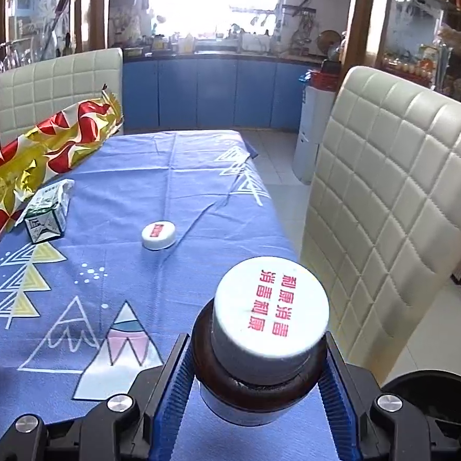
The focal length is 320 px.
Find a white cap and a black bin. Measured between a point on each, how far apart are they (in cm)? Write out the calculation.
White cap: at (158, 235), depth ≈ 35.0 cm
Black bin: at (444, 401), depth ≈ 34.1 cm
Offset across the image ≈ 41.1 cm
Depth offset = 35.0 - 34.1 = 0.9 cm
Total distance = √(offset across the image² + depth offset²) = √(41.1² + 0.9²) = 41.1 cm
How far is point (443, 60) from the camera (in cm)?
134.7
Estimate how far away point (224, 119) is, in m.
3.035
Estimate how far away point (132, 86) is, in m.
2.607
